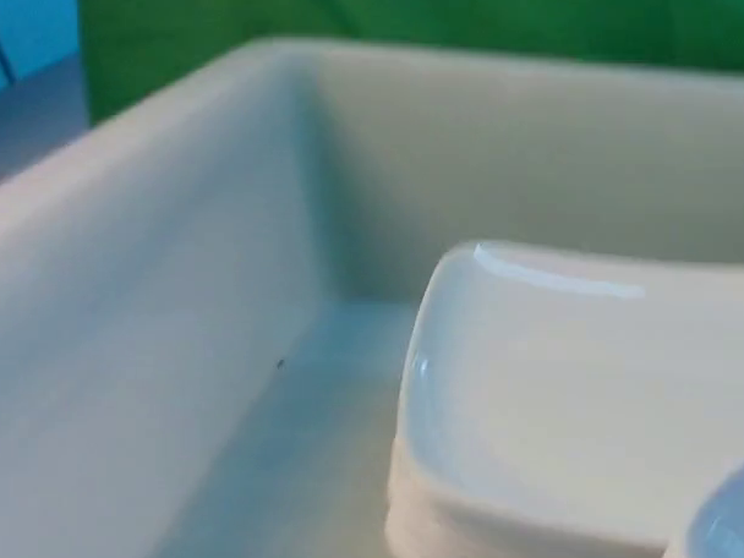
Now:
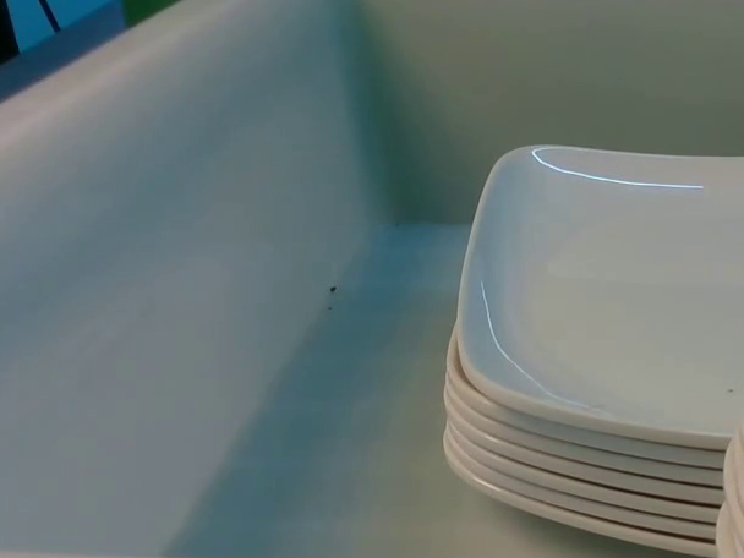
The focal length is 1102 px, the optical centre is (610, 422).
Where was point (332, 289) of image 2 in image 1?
[278, 362]
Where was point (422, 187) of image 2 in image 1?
[373, 267]
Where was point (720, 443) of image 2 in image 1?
[653, 550]
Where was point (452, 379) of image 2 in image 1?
[396, 464]
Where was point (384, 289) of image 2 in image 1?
[330, 365]
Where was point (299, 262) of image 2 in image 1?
[249, 337]
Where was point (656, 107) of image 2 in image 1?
[605, 208]
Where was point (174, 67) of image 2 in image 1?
[147, 153]
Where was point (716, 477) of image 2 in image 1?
out of view
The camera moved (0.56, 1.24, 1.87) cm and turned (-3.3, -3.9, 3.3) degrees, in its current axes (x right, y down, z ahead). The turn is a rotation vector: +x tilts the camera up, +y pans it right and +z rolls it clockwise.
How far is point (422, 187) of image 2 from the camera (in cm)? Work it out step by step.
Match in image 1: (373, 267)
Lens distortion: small
Without the rotation = (373, 267) rotated by (3.3, 3.9, -3.3) degrees = (438, 216)
Disparity in y = 216 - 187 = 29 px
Pixels from centre = 216 - 422 = -206 px
Depth = (focal length * move down - pixels from centre * move ahead) / disparity = (1102 * 1.24 - (-206) * 1.87) / 29 = (1366.48 - (-385.22)) / 29 = 1751.7 / 29 = 60.4 cm
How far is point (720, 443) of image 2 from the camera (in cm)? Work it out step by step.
Match in image 1: (653, 550)
Lens distortion: small
Without the rotation = (653, 550) rotated by (3.3, 3.9, -3.3) degrees = (734, 482)
Disparity in y = 482 - 443 = 39 px
Pixels from centre = 482 - 422 = 60 px
Depth = (focal length * move down - pixels from centre * move ahead) / disparity = (1102 * 1.24 - 60 * 1.87) / 39 = (1366.48 - 112.2) / 39 = 1254.28 / 39 = 32.2 cm
